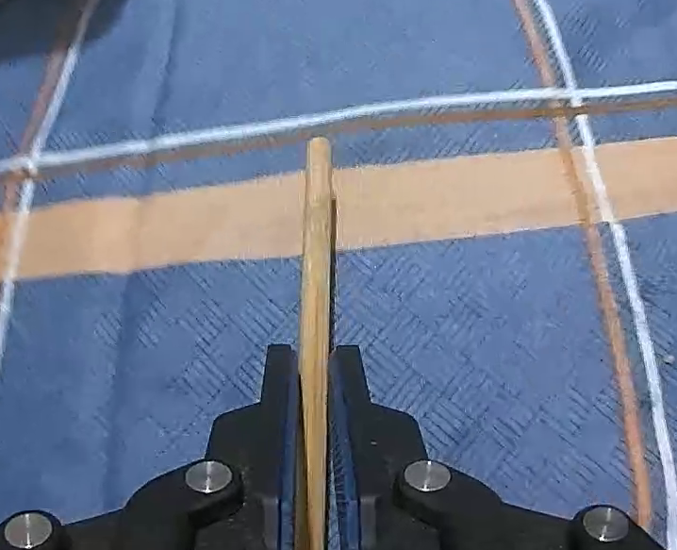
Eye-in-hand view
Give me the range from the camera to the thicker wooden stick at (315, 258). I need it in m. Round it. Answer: 0.14 m
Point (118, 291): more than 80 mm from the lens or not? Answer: yes
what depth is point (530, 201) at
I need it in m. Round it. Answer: 0.16 m
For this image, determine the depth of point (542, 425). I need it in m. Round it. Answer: 0.13 m
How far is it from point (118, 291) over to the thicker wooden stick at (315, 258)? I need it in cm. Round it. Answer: 6 cm
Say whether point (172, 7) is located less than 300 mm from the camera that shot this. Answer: yes
